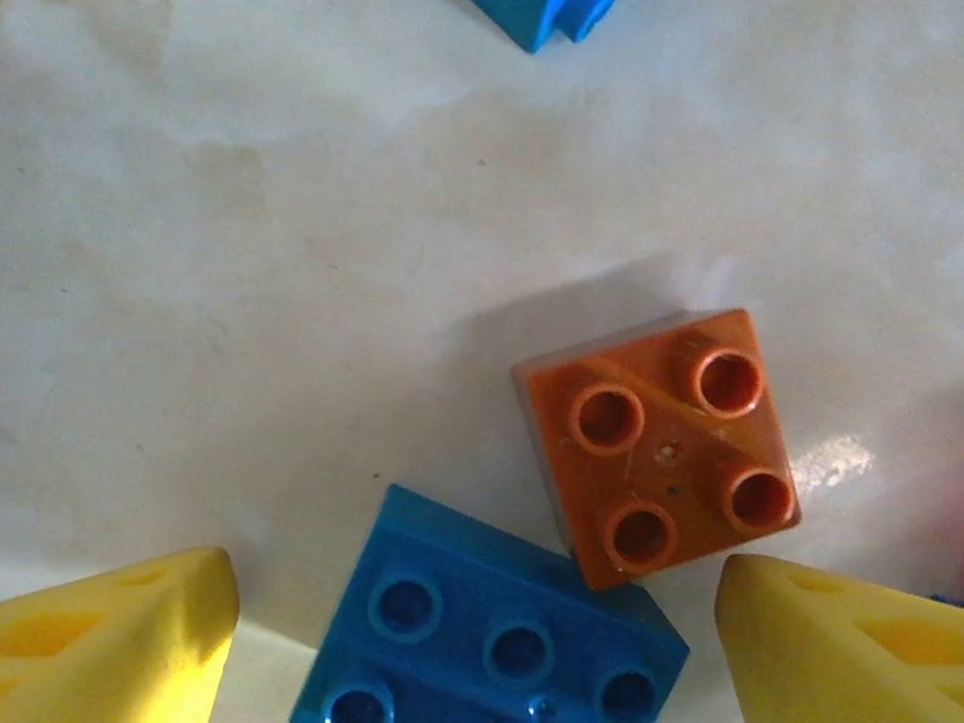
If someone behind the camera can't find the orange brick at <654, 425>, should I say check to the right or left of the blue lego at <463, 624>?
A) right B) left
A)
Turn this picture upside down. Is the orange brick at <654, 425> then on the right or left of the blue lego at <463, 624>?
A) left B) right
A)
